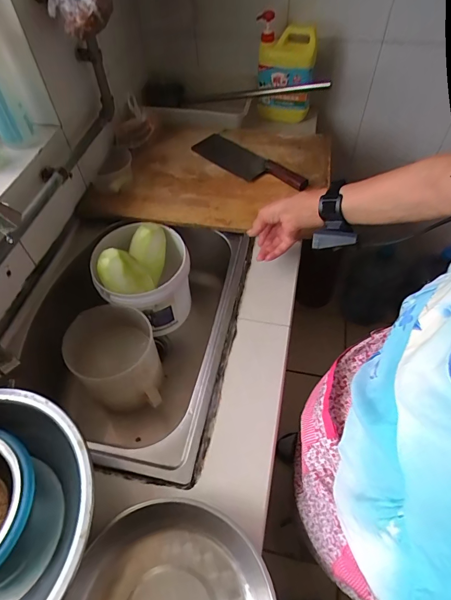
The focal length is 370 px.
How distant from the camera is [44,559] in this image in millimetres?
478

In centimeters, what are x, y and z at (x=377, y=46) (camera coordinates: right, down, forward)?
(38.4, -64.0, 94.2)

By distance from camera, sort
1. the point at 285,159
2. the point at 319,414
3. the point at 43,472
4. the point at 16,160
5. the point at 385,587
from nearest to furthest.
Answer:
1. the point at 385,587
2. the point at 319,414
3. the point at 43,472
4. the point at 16,160
5. the point at 285,159

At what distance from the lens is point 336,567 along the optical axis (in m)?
0.423

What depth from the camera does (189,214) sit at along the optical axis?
2.671 ft

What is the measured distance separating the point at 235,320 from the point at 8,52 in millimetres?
581

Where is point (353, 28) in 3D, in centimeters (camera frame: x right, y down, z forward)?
(30.8, -65.4, 89.8)

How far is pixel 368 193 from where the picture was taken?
1.666 feet

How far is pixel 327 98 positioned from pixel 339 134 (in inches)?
7.59

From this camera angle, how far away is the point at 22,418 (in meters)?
0.538

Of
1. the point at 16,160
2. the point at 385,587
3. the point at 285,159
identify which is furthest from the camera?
the point at 285,159

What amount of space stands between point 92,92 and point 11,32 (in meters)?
0.235

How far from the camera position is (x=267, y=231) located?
28.31 inches

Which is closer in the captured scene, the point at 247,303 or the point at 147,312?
the point at 247,303

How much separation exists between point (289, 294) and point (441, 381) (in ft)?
1.581

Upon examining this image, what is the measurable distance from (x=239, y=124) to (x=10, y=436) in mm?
891

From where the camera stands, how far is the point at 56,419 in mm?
495

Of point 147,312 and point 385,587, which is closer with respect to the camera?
point 385,587

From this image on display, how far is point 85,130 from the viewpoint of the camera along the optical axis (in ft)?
2.693

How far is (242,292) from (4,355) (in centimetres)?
41.7

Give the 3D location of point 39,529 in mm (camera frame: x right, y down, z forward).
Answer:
(-252, 312, 498)

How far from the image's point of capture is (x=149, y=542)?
47.9 centimetres

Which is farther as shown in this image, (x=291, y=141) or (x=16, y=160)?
(x=291, y=141)
